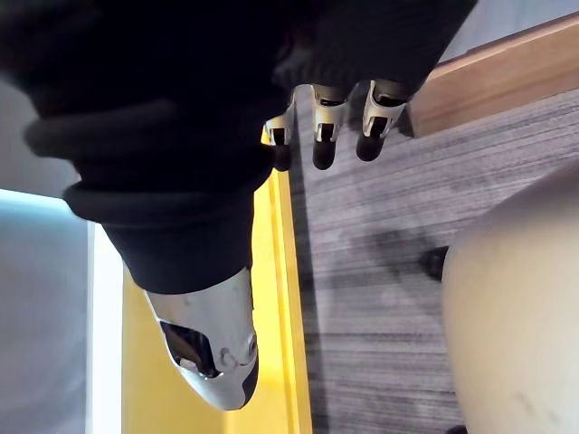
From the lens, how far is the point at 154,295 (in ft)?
0.212

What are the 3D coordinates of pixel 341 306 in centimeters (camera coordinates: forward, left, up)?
(63.0, -13.4, -18.7)

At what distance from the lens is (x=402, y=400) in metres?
0.539

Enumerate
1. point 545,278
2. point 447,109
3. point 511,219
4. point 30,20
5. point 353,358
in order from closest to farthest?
point 30,20
point 545,278
point 511,219
point 447,109
point 353,358

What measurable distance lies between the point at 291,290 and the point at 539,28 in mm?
520

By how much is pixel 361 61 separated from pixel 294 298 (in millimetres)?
509

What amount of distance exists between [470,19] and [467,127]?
29.6 cm

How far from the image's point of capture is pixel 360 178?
652 millimetres

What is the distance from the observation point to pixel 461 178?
54.8cm

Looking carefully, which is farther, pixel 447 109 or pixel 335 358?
pixel 335 358

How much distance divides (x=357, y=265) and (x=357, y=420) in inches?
12.80

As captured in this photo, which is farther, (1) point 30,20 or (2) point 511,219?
(2) point 511,219

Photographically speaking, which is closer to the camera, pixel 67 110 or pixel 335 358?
pixel 67 110

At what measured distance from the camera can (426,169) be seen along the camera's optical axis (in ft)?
1.914

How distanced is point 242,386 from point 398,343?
57.2 cm

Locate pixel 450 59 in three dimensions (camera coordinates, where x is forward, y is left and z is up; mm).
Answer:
(371, -226, 226)

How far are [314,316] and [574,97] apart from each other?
655 millimetres

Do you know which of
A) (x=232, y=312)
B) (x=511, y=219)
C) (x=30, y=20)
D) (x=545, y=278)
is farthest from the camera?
(x=511, y=219)

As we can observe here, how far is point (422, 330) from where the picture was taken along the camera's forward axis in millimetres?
542

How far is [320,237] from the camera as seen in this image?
2.235 feet

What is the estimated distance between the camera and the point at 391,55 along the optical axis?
64 millimetres

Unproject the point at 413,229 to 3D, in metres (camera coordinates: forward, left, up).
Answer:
(0.579, -0.276, -0.007)

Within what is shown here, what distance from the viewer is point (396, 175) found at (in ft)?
2.008
